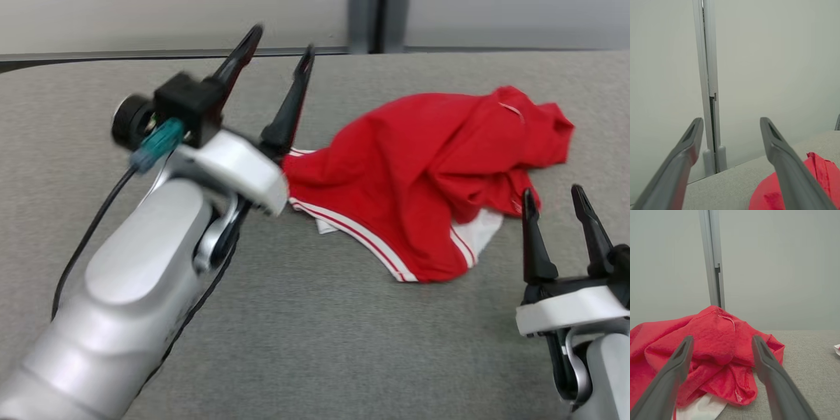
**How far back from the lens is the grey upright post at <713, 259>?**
23.2 inches

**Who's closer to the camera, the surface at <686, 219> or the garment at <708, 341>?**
the garment at <708, 341>

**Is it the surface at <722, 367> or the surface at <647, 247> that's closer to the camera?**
the surface at <722, 367>

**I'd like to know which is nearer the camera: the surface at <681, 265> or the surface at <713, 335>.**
the surface at <713, 335>

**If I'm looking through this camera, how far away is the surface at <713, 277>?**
24.2 inches

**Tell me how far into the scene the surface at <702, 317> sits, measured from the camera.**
7.3 inches

